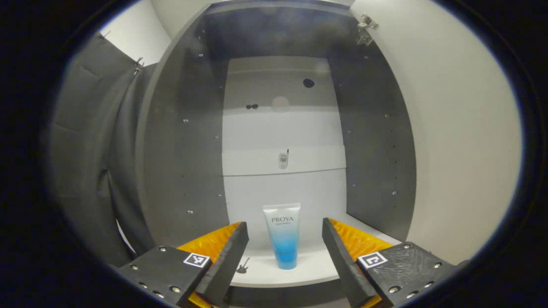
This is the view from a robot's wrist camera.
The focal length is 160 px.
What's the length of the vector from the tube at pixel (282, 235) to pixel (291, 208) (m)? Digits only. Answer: 0.044
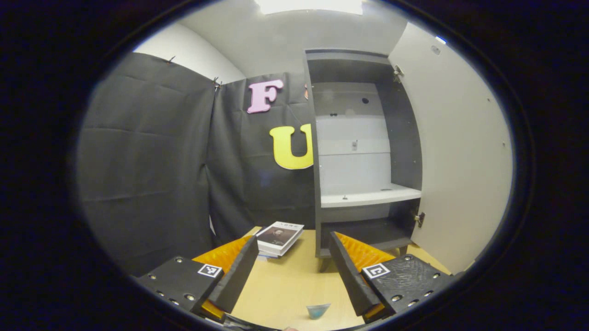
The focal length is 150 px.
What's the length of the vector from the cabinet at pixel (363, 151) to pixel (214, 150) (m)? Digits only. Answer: 0.997
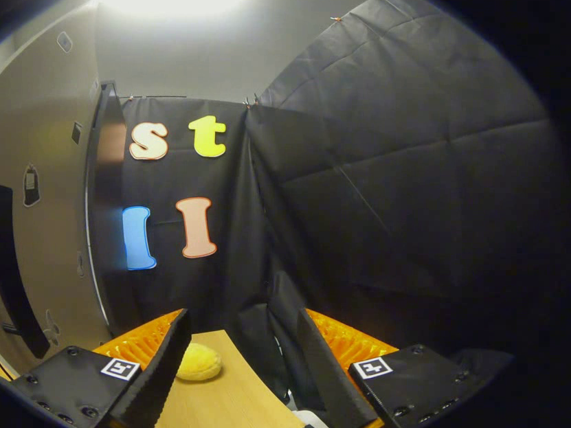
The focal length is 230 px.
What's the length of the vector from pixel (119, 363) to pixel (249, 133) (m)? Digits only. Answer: 1.196
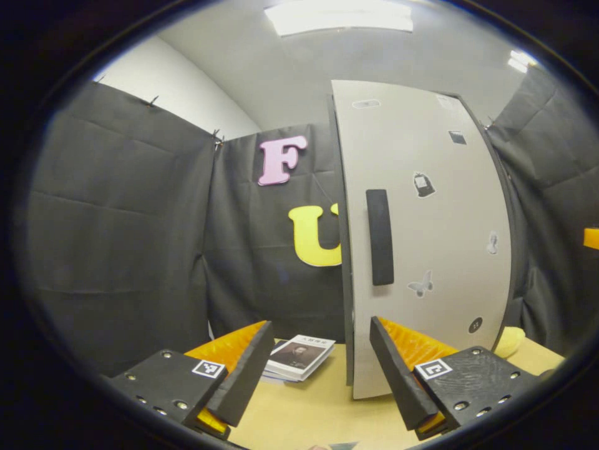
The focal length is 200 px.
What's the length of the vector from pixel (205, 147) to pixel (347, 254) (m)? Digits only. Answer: 1.248
